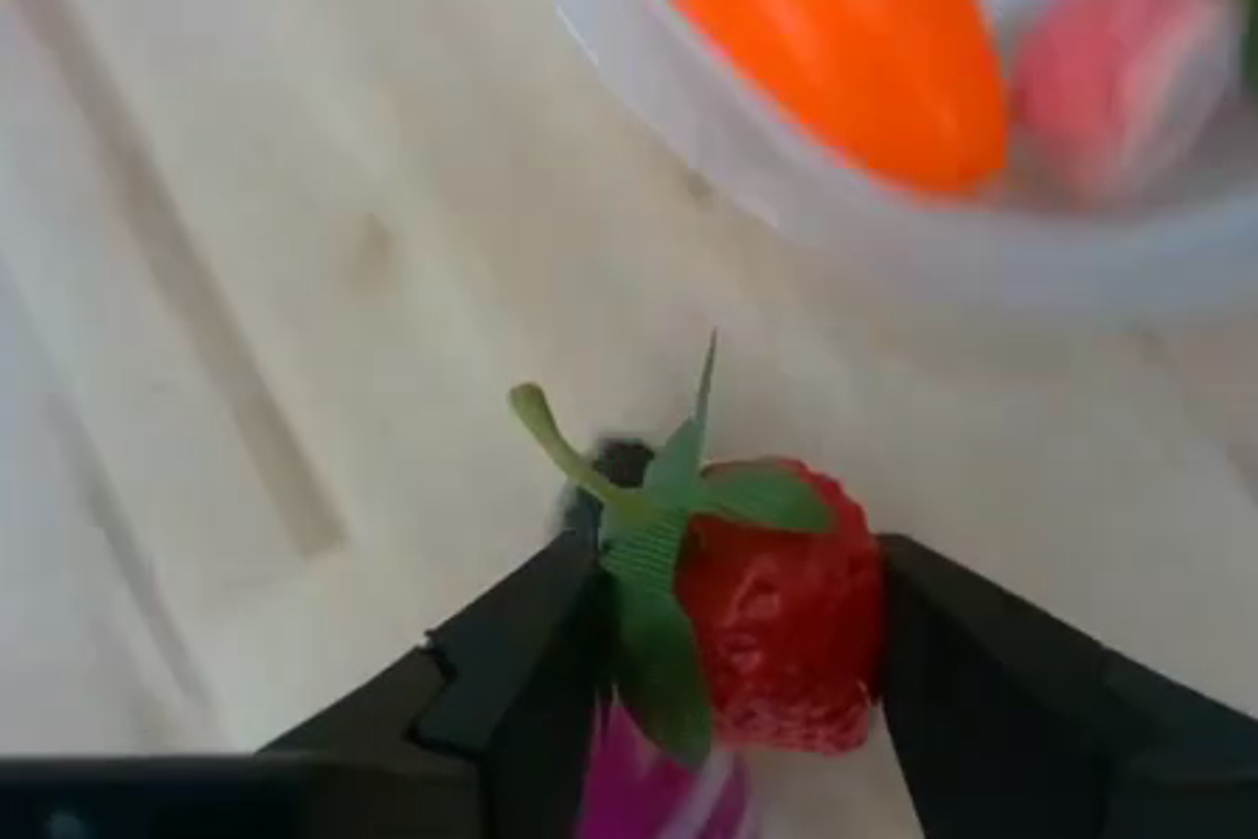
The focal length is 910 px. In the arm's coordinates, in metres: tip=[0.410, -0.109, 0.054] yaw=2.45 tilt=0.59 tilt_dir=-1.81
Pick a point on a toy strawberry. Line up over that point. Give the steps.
Toy strawberry: at (782, 613)
Spot straight below the gripper: (734, 570)
Error right in the image ≈ 0.007 m
Error up in the image ≈ -0.005 m
Image right, in the arm's axes = (cos(yaw), sin(yaw)) = (cos(2.45), sin(2.45)) = (-0.770, 0.638)
Image up, in the arm's axes = (-sin(yaw), cos(yaw)) = (-0.638, -0.770)
Move = error right × image right + error up × image up = 0.007 × (-0.770, 0.638) + (-0.005) × (-0.638, -0.770) = (-0.002, 0.008) m
New position = tip + move = (0.410, -0.109) + (-0.002, 0.008) = (0.408, -0.101) m
Distance to move = √((-0.002)² + 0.008²) = 0.008 m
Lined up before the move (within 0.02 m)? 0.008 < 0.02, so yes
